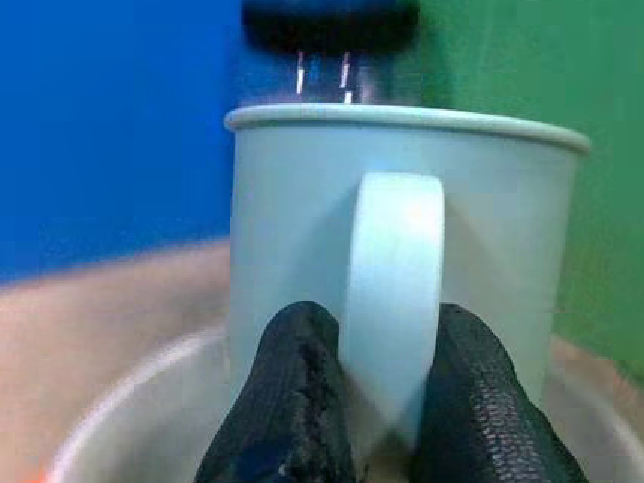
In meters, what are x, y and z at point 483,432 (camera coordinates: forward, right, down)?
(0.062, 0.017, 0.020)

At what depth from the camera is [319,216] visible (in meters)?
0.11

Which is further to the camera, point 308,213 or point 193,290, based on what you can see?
point 193,290

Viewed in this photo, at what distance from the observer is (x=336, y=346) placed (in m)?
0.08

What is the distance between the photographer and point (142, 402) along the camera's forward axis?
0.20 meters

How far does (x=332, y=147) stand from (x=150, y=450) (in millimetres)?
134

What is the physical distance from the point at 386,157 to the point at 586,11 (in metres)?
0.19

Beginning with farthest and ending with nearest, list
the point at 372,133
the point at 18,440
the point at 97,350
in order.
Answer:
the point at 97,350 → the point at 18,440 → the point at 372,133

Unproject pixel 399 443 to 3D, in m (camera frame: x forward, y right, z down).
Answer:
(0.076, 0.010, 0.026)

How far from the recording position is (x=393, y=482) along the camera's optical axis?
0.254ft

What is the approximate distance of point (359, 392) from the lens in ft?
0.25

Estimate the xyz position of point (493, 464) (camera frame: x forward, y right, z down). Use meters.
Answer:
(0.059, 0.017, 0.022)

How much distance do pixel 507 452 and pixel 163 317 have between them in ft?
1.03

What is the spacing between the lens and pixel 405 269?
7.8 cm

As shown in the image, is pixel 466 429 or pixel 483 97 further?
pixel 483 97

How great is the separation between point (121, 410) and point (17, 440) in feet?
0.36

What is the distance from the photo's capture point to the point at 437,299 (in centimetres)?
7.7

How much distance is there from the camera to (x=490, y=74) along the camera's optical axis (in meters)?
0.29

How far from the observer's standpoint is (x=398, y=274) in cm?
7.8

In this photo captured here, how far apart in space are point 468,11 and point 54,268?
0.937 ft

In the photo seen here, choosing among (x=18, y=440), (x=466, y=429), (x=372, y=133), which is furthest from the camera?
(x=18, y=440)

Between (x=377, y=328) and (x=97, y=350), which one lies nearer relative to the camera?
(x=377, y=328)
